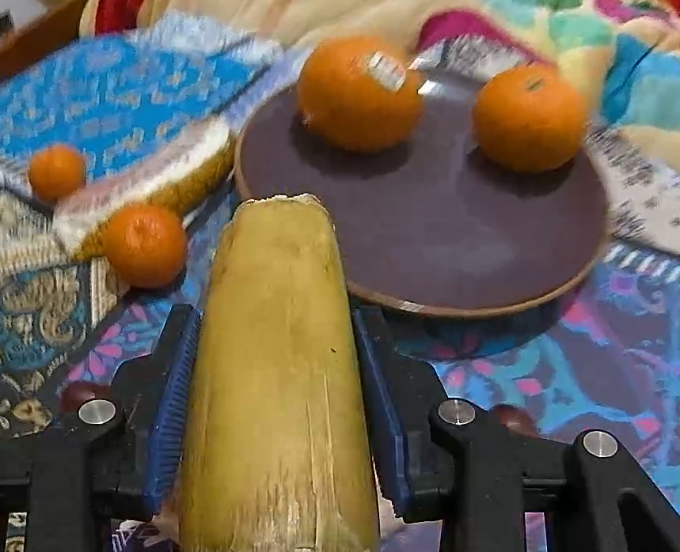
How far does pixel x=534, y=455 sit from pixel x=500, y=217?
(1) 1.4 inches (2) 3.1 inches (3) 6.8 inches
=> (3)
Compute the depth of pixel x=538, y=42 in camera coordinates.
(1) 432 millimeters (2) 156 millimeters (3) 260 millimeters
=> (1)
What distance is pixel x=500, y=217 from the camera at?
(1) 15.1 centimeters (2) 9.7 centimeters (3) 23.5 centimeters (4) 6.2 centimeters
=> (3)
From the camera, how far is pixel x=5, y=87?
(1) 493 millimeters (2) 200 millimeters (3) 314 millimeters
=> (3)
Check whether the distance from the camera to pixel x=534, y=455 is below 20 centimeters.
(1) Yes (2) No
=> (1)
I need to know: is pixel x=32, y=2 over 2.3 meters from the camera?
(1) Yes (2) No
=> (2)
